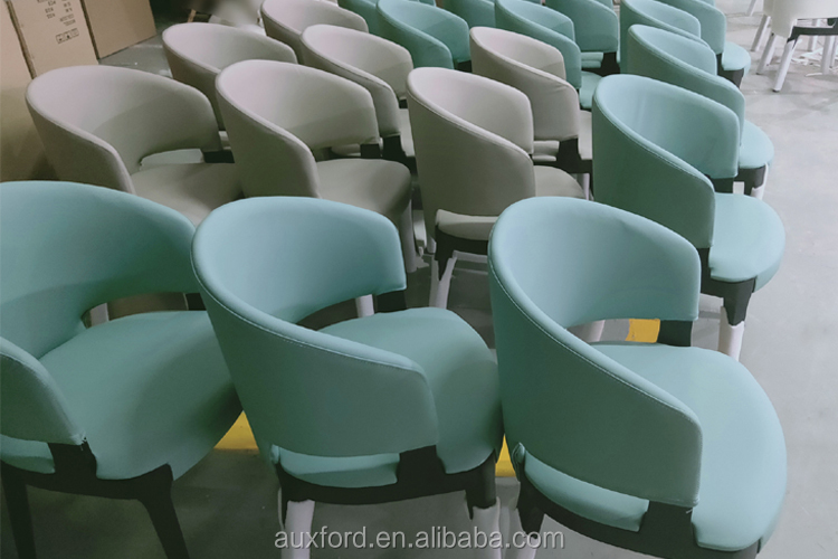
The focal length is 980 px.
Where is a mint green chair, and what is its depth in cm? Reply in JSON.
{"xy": [682, 181], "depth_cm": 244.0}
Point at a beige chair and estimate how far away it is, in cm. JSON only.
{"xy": [473, 162], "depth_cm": 264.0}
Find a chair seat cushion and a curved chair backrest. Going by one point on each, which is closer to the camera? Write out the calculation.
Chair seat cushion: pixel (724, 449), depth ≈ 197.3 cm
Curved chair backrest: pixel (572, 371), depth ≈ 172.9 cm
Compare the depths: 172.9 < 197.3
Closer to the camera: curved chair backrest
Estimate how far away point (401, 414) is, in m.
1.847
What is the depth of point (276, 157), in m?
2.679
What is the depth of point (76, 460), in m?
1.990
